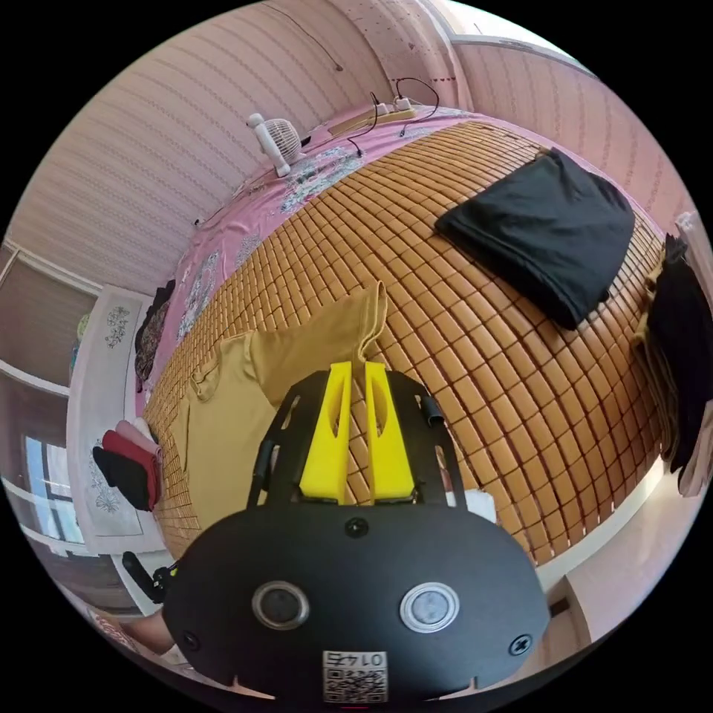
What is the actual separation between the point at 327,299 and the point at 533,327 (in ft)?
0.850

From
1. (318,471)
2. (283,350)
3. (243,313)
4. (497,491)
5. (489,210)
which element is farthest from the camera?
(243,313)

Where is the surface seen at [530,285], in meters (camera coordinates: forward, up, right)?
(0.157, 0.079, 0.174)

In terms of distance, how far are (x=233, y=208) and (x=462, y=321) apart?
1049 millimetres

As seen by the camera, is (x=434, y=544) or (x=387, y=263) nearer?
(x=434, y=544)

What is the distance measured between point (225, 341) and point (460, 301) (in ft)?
1.351

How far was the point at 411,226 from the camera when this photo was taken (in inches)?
10.05

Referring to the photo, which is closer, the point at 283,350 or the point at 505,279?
the point at 505,279

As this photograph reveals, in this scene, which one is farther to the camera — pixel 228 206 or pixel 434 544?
pixel 228 206

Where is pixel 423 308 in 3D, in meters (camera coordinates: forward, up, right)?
(0.222, 0.062, 0.074)

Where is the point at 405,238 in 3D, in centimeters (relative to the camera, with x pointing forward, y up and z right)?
(25.5, 17.3, 6.7)

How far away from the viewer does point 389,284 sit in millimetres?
249

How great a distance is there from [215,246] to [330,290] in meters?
0.694

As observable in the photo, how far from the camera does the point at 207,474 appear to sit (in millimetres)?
337

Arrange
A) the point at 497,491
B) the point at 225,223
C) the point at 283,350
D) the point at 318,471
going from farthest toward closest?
the point at 225,223
the point at 283,350
the point at 497,491
the point at 318,471

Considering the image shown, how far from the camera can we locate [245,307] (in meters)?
0.382

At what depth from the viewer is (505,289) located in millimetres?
185

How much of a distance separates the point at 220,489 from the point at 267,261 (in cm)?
47.7

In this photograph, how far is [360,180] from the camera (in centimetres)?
33.9

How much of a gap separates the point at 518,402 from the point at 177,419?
0.736 m

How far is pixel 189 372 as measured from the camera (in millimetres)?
461

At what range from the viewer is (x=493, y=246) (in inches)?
7.06

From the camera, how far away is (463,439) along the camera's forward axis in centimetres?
17.6
